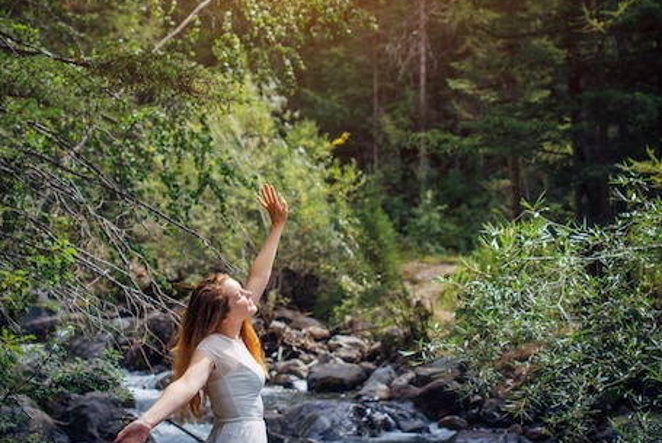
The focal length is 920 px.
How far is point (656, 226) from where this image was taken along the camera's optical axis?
6.81m

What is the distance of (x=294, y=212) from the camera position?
18053 millimetres

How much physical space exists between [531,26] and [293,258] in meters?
6.58

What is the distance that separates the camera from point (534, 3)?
19.3 m

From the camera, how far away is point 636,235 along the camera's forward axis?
23.2ft

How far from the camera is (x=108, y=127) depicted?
7.61 metres

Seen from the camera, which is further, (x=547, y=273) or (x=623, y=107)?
(x=623, y=107)

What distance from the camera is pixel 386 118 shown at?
30444 mm

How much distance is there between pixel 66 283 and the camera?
6.50 metres

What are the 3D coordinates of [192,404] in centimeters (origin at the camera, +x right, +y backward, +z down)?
(-66, -441, 87)

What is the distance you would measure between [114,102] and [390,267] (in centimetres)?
1255

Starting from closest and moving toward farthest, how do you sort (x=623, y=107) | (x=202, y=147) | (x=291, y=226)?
(x=202, y=147)
(x=623, y=107)
(x=291, y=226)

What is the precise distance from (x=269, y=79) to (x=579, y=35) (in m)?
9.07

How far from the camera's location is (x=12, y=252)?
626 cm

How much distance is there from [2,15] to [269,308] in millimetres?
11343

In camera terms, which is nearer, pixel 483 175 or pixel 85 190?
pixel 85 190

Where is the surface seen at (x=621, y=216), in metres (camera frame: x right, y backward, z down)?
(2.25, -7.10, -0.04)

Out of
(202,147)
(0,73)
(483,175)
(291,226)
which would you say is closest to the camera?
(0,73)

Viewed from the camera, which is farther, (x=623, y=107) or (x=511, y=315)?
(x=623, y=107)

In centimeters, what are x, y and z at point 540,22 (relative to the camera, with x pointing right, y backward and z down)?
(390, -1711, -370)

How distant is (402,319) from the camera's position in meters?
15.9

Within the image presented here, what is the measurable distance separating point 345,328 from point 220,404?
49.7 ft

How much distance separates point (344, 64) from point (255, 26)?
2716cm
